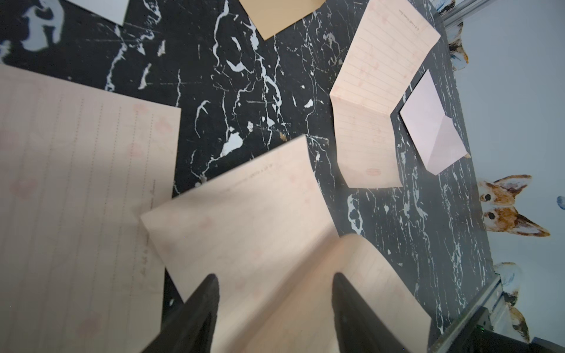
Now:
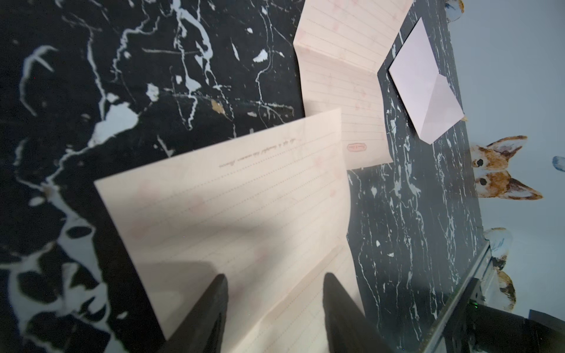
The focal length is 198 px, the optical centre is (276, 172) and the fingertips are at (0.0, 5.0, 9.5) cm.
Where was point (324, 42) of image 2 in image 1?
[351, 93]
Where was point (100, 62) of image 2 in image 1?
[227, 109]
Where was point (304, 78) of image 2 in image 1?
[336, 118]
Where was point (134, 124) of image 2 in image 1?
[240, 145]
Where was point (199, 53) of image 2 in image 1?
[274, 102]
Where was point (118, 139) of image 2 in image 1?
[233, 153]
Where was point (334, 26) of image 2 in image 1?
[359, 83]
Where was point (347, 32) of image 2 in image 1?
[368, 87]
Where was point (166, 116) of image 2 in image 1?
[256, 141]
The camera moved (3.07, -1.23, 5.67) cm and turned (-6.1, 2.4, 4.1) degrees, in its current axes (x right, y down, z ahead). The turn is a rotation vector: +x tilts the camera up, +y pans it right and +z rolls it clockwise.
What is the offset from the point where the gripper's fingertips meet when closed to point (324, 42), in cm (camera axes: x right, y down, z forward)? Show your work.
Same point in image 1: (351, 93)
Lens distortion: small, but non-square pixels can throw off triangulation
Estimated depth ~ 17.4 cm
Right of the camera ~ 4.2 cm
Down from the camera ~ -10.7 cm
Offset = (right, down, depth) - fingertips = (4.2, -10.7, 17.4) - (0.0, 5.0, 9.5) = (4.2, -15.7, 7.9) cm
Between the fingers? no
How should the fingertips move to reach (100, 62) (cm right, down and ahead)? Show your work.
Same point in image 1: (227, 109)
Lens distortion: small
Without the rotation = (227, 109) rotated by (6.1, -2.4, -4.1) degrees = (211, 88)
Shift in x = 211 - 100 = 111 px
Pixels from centre = 211 - 276 = -65 px
Depth = (focal length * move right - pixels from centre * move ahead) / shift = (198 * 3.07 - (-65) * 5.67) / 111 = (607.86 - (-368.55)) / 111 = 976.41 / 111 = 8.8 cm
Right of the camera ~ -7.9 cm
Down from the camera ~ -4.6 cm
Offset = (right, down, depth) - fingertips = (-7.9, -4.6, 8.8) - (0.0, 5.0, 9.5) = (-7.9, -9.6, -0.7) cm
Between the fingers? no
